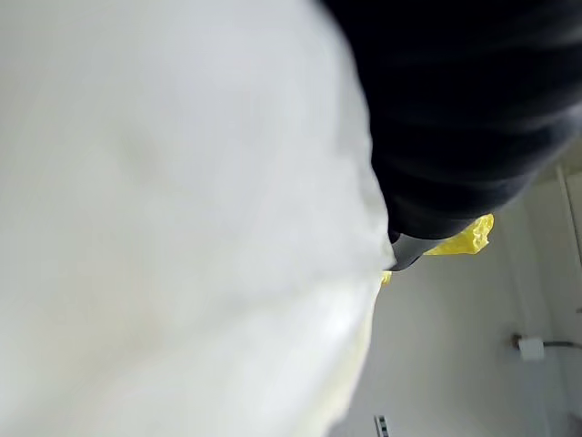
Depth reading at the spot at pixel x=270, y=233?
The depth is 63 mm.
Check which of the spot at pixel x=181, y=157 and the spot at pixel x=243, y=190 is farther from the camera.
That's the spot at pixel x=243, y=190.
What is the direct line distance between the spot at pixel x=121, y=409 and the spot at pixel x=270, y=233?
About 41 mm.
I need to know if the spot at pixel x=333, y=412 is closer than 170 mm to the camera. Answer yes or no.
yes
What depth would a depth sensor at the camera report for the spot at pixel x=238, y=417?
Close to 63 mm.
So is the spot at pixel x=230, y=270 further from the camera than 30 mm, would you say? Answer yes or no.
yes
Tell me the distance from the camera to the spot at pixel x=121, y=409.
Estimated at 46 mm.
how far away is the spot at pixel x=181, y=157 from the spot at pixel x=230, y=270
Best guess: 30 mm.
